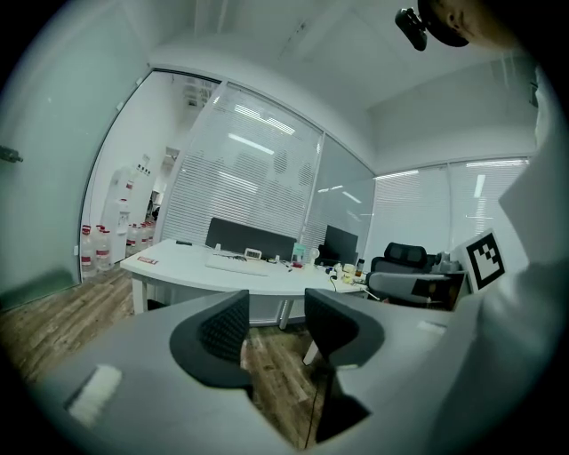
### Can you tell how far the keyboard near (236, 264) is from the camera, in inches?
About 30.0 inches

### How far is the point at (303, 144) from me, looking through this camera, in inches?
About 54.5 inches

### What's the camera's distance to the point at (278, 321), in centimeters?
About 133.5 centimeters

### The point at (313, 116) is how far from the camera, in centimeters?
About 141.2 centimeters

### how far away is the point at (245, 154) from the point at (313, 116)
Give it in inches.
About 42.5 inches

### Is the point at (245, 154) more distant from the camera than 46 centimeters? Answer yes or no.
Yes

